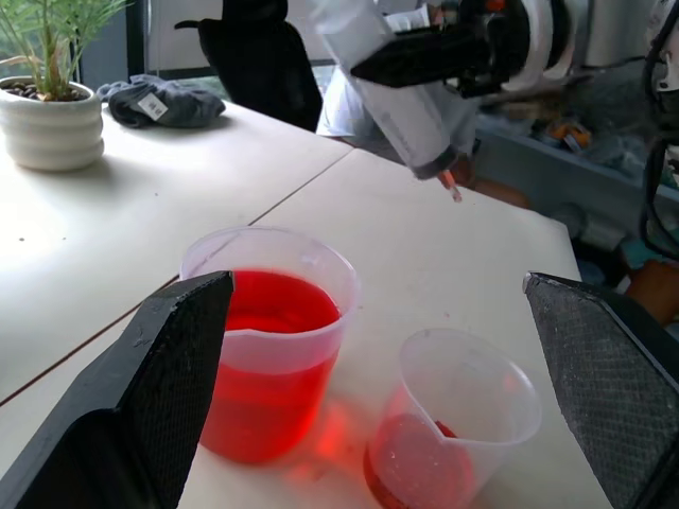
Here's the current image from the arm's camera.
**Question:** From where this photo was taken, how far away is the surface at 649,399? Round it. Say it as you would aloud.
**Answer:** Six centimetres.

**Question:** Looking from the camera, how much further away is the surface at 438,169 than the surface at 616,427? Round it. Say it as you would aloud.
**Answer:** Twenty-one centimetres.

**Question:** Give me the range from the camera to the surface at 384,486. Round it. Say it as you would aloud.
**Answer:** Twenty-two centimetres.

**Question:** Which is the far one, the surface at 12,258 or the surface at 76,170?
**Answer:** The surface at 76,170.

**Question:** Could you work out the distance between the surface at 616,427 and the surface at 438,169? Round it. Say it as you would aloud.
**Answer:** Twenty-three centimetres.

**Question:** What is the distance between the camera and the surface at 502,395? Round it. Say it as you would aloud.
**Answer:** Twenty-three centimetres.

